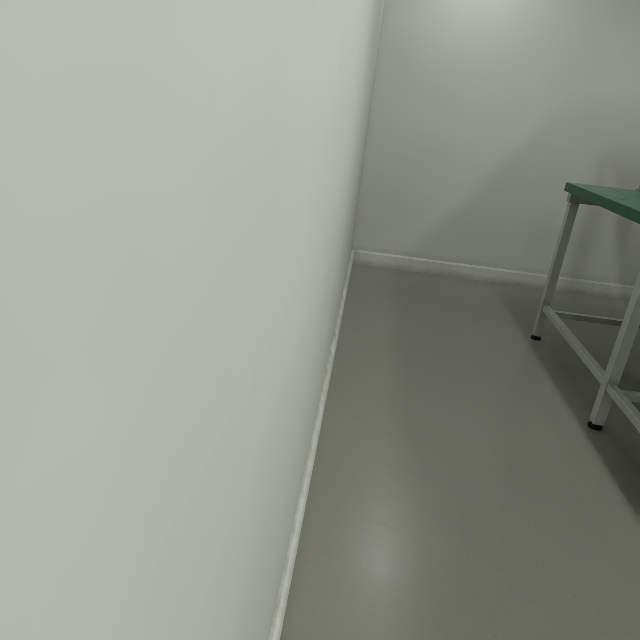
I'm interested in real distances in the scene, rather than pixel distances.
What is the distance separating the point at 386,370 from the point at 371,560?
103.0cm

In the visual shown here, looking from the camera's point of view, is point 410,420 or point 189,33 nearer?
point 189,33

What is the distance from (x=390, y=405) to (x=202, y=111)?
6.033 feet

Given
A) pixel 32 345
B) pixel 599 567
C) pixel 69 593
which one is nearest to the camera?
pixel 32 345

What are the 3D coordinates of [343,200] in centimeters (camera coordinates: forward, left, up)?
(146.5, -6.4, 32.5)

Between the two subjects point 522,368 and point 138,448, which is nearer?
point 138,448

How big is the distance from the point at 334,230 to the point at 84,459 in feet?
3.659

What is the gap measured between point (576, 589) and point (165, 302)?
142.2 centimetres

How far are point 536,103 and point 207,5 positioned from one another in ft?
11.549

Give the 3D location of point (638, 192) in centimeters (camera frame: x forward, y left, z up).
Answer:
(239.7, -141.6, 56.7)

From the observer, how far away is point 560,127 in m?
3.267

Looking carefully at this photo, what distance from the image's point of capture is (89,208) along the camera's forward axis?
13.6 cm

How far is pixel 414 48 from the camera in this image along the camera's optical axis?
3.197 metres

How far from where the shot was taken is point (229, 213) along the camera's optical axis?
0.275m

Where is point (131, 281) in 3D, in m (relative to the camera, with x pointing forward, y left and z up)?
(0.168, 0.059, 0.012)

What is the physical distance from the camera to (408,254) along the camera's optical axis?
3.649 metres

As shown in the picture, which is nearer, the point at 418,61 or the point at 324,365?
the point at 324,365

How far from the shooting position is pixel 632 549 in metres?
1.423

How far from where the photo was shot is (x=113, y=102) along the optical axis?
14.1 cm

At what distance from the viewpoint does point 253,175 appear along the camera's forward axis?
0.318 metres

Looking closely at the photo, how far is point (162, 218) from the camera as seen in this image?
18.6 centimetres

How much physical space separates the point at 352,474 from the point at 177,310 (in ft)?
4.772

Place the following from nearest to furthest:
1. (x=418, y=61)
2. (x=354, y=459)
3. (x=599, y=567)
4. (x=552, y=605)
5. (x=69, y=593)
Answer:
(x=69, y=593) < (x=552, y=605) < (x=599, y=567) < (x=354, y=459) < (x=418, y=61)
